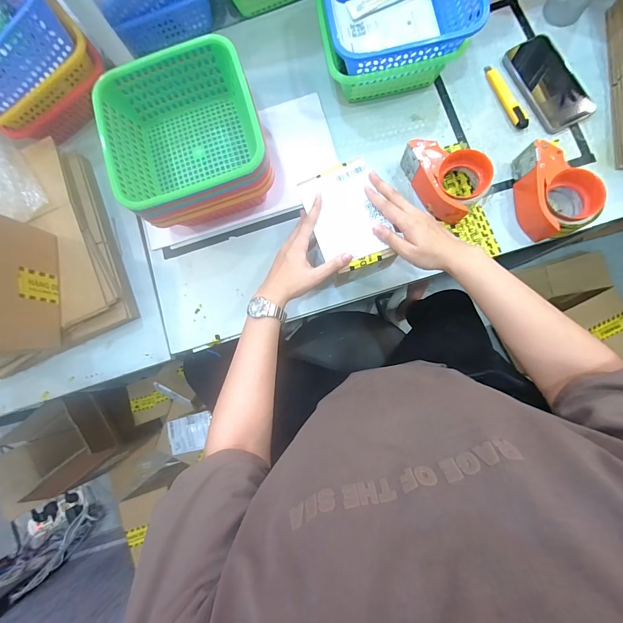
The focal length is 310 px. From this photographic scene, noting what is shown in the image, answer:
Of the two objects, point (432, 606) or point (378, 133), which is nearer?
point (432, 606)

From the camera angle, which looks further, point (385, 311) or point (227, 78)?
point (385, 311)

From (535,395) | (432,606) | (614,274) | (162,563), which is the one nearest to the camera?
(432,606)

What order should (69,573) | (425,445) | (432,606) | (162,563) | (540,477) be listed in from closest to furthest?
1. (432,606)
2. (540,477)
3. (425,445)
4. (162,563)
5. (69,573)

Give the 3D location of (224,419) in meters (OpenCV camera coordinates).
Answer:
(-0.100, 0.125, 0.353)

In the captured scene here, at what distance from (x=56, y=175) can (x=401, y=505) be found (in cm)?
70.3

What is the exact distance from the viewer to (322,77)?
582 mm

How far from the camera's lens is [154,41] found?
0.591 meters

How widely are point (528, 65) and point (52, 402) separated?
146.3 cm

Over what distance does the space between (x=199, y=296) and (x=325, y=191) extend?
0.290 m

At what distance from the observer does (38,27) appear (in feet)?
1.528

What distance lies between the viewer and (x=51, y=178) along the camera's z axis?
532 millimetres

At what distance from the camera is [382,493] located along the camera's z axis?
0.202 m

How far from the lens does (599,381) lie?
0.285 m

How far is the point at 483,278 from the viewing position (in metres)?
0.373

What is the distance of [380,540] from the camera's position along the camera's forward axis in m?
0.175

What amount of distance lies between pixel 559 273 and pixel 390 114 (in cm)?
97.1

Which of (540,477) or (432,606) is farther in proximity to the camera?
(540,477)

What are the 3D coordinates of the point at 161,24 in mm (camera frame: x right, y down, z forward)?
(-279, -534, 571)

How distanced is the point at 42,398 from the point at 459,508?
69.7cm

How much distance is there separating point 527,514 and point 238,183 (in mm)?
471

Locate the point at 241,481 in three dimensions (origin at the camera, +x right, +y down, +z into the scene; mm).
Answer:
(-67, 163, 293)

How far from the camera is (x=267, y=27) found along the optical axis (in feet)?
2.008
